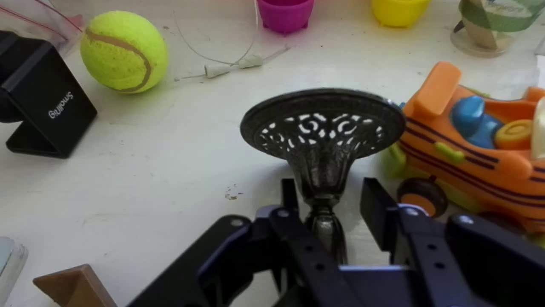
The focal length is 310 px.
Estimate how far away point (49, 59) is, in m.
0.205
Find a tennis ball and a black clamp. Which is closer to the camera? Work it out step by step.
Tennis ball: pixel (123, 51), depth ~ 23.3 cm
Black clamp: pixel (51, 102), depth ~ 21.0 cm
Depths: 21.0 < 23.3
Closer to the camera: black clamp
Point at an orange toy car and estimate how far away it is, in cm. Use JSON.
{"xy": [477, 157], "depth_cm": 17.1}
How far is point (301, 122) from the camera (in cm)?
15.3
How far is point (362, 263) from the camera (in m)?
0.184
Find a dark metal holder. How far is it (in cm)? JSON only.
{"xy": [322, 170], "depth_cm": 16.0}
